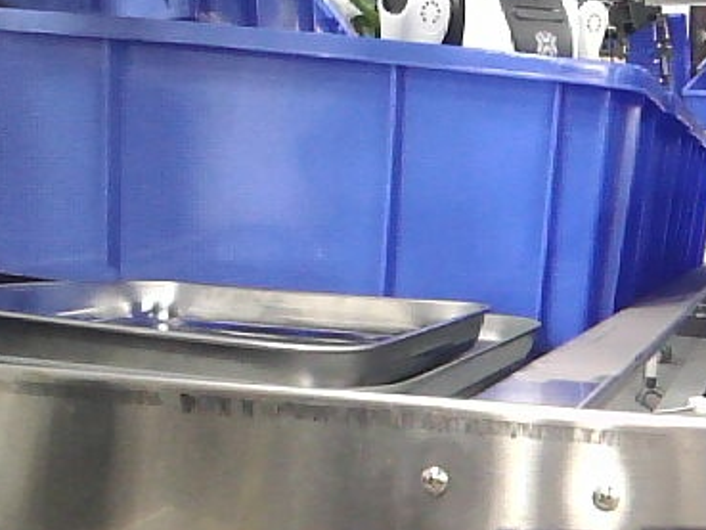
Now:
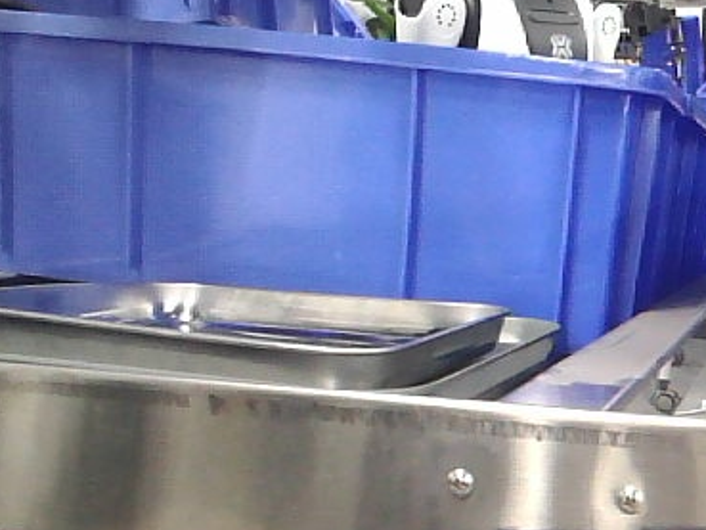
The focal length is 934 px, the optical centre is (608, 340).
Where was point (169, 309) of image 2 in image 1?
[146, 307]
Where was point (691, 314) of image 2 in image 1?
[673, 311]
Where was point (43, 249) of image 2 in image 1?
[20, 248]
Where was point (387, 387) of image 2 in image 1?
[362, 385]
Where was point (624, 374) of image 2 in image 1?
[602, 371]
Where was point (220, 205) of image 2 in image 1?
[199, 203]
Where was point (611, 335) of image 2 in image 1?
[591, 332]
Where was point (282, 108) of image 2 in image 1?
[260, 105]
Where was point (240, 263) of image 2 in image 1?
[219, 261]
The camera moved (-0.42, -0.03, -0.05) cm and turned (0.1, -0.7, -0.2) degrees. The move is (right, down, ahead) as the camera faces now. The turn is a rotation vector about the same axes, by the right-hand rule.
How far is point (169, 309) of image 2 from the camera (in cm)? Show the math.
Same point in image 1: (146, 307)
Lens distortion: small
With the camera's turn undone = (146, 307) rotated by (-0.1, 0.7, 0.2) degrees = (160, 307)
Parallax in x = 160 - 169 = -9 px, too small to triangulate
Estimated depth ≈ 55.9 cm
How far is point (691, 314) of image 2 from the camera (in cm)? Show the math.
Same point in image 1: (673, 311)
Lens distortion: small
With the camera's turn undone = (673, 311) rotated by (-0.1, 0.7, 0.2) degrees = (685, 313)
Parallax in x = 685 - 691 = -6 px, too small to triangulate
Estimated depth ≈ 61.5 cm
